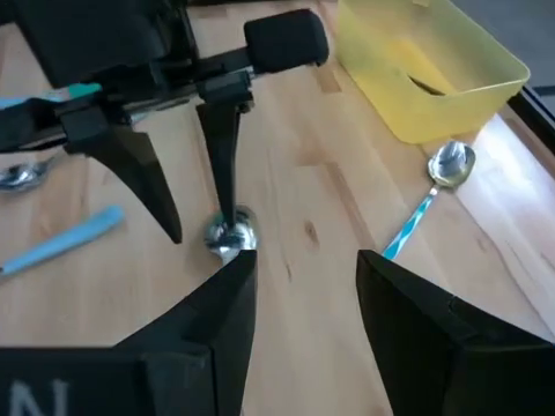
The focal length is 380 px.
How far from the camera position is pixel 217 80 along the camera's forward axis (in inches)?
7.88

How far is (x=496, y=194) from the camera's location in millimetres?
346

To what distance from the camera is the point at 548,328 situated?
27.5cm

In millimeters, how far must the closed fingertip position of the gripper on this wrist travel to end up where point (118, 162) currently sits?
142

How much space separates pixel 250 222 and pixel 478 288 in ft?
0.609

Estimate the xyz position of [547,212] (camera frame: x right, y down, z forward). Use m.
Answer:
(0.246, 0.004, 0.339)

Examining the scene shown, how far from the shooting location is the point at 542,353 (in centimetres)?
4.5

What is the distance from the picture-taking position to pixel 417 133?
0.362 meters

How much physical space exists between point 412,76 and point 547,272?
0.258 m

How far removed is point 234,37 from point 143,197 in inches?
12.55

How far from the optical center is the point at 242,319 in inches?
3.03

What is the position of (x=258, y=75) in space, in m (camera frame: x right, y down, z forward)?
(-0.010, -0.073, 0.207)

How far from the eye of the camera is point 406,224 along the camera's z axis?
307 mm

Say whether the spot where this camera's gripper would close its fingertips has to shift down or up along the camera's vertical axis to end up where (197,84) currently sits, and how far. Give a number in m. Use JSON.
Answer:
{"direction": "up", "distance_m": 0.084}

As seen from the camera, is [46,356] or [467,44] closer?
[46,356]

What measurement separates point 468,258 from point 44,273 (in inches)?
12.81

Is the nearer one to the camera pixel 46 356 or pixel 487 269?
pixel 46 356

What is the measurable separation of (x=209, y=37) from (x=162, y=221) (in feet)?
1.048

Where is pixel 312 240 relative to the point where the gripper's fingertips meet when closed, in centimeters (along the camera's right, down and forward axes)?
(1.7, 0.8, 19.4)

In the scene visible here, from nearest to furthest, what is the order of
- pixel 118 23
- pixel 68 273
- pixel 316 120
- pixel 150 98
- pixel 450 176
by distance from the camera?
1. pixel 118 23
2. pixel 150 98
3. pixel 68 273
4. pixel 450 176
5. pixel 316 120

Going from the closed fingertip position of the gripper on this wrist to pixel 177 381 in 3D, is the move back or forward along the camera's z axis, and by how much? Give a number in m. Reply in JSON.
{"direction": "back", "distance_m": 0.069}

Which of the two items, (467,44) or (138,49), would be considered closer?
(138,49)

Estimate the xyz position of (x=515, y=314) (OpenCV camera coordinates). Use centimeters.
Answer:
(17.8, 8.0, 27.9)

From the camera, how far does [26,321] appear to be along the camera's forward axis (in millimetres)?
251

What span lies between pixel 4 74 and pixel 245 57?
0.330 metres

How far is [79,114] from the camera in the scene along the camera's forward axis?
0.630ft

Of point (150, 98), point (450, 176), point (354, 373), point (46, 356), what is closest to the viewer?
point (46, 356)
